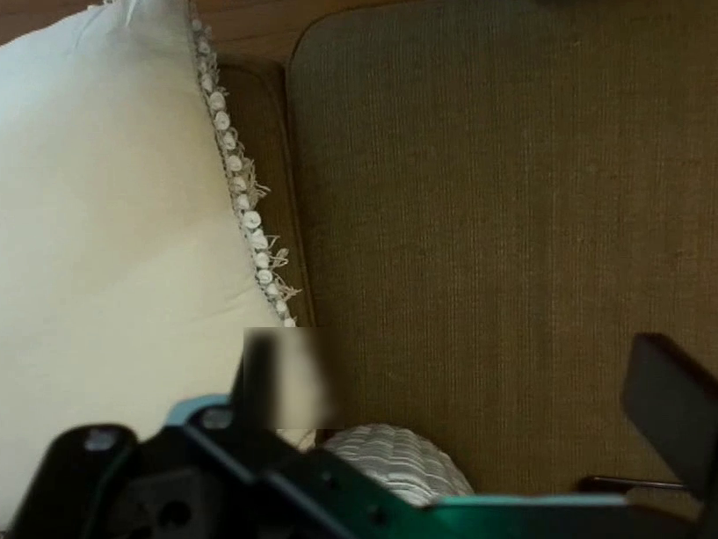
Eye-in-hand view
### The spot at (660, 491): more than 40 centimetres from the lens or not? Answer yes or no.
yes

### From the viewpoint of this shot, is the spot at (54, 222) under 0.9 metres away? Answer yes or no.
yes

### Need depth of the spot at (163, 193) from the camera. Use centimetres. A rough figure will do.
Roughly 53 centimetres.

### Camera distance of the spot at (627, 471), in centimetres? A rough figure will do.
About 64 centimetres.

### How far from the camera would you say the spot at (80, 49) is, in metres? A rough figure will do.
0.53 metres or so.

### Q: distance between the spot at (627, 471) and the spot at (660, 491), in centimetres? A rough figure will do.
Somewhere around 4 centimetres.

